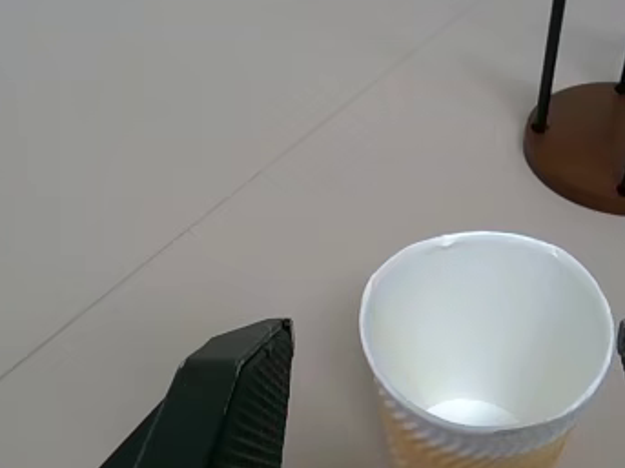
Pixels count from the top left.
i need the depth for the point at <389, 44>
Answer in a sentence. The point at <389, 44> has a depth from the camera of 45.0cm.
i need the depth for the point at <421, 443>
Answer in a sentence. The point at <421, 443> has a depth from the camera of 18.3cm.
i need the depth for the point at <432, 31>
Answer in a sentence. The point at <432, 31> has a depth from the camera of 45.8cm.
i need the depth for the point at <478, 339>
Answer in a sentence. The point at <478, 339> has a depth from the camera of 23.0cm.
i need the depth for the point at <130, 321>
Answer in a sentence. The point at <130, 321> has a depth from the camera of 30.9cm.
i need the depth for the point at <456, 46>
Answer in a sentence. The point at <456, 46> has a depth from the camera of 44.3cm.
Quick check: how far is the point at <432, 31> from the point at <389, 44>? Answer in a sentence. The distance separating the point at <432, 31> and the point at <389, 44> is roughly 3.2cm.
